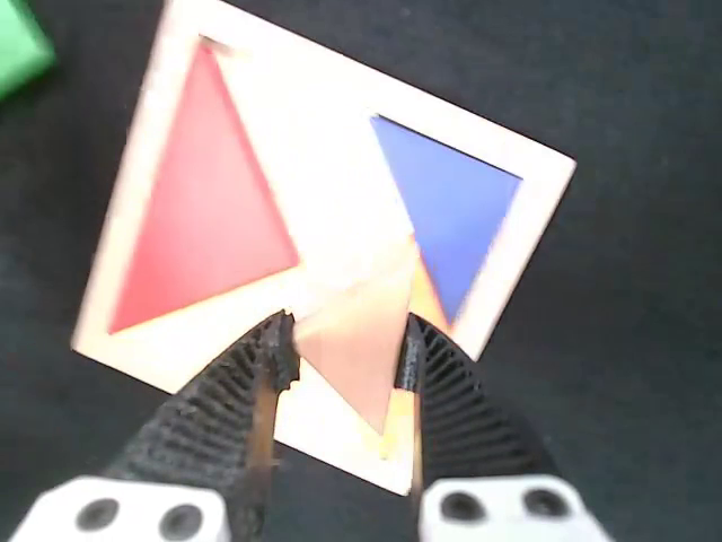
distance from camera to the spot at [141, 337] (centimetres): 17.0
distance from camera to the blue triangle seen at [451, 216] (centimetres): 15.2
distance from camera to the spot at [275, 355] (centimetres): 11.3
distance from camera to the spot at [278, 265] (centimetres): 16.1
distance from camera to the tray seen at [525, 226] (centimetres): 15.1
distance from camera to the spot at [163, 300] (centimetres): 16.4
